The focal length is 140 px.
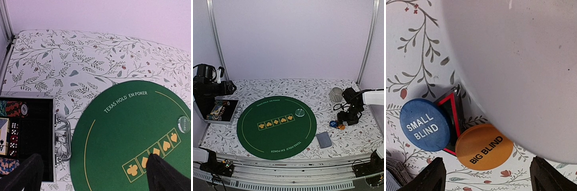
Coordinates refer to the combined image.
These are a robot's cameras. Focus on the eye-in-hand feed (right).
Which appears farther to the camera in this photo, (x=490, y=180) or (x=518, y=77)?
(x=490, y=180)

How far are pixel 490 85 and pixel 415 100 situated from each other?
0.057m

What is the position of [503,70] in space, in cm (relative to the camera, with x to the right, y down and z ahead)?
(1.5, -1.8, 9.3)

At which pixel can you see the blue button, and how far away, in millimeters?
(426, 124), 98 millimeters

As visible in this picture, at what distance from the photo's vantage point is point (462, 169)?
12.8cm

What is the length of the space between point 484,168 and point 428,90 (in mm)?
84

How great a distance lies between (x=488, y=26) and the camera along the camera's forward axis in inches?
3.35

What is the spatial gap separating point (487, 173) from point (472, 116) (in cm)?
6.8

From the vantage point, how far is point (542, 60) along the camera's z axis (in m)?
0.087

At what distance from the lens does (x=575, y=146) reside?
10.5 centimetres

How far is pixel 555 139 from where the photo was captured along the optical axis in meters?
0.105

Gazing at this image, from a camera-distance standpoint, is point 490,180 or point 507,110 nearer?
point 507,110

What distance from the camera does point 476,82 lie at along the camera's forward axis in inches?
3.87

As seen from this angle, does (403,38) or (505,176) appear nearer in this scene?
(403,38)

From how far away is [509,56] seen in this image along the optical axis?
90 millimetres

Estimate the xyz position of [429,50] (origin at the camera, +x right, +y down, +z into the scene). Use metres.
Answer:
(-0.040, -0.034, 0.096)

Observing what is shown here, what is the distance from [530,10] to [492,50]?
4.0cm

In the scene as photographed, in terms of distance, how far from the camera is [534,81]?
0.093 metres
